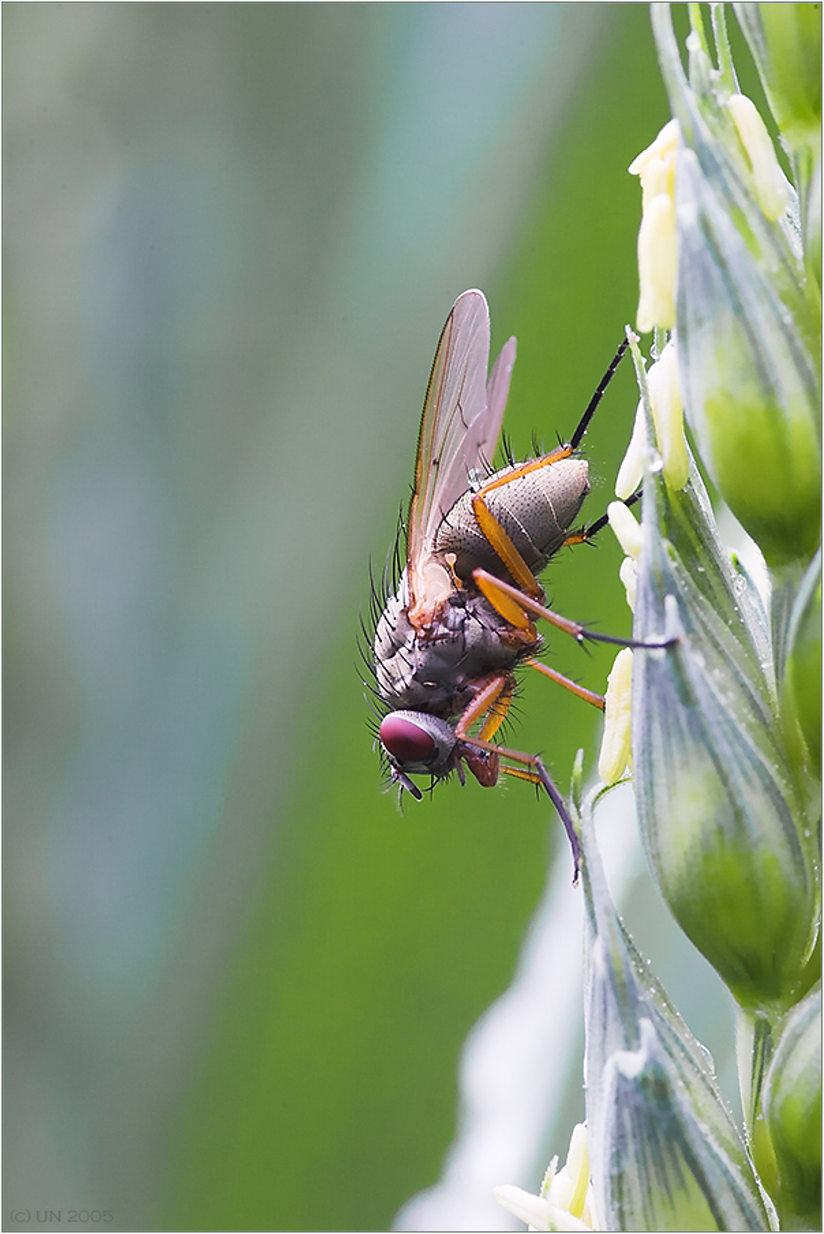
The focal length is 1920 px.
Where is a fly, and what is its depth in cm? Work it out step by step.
Location: (475, 574)
Endpoints: (459, 774), (479, 291)
Span in the image = √((479 - 459)² + (774 - 291)²) = 483 px
Actual span ≈ 1.2 cm
Depth = focal length · actual span / span in the image = 1920 · 1.2 / 483 = 4.8 cm
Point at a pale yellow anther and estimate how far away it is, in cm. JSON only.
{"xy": [656, 230], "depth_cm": 3.2}
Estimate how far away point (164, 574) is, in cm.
5.8
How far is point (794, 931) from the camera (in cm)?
3.2
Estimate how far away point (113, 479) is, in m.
0.060
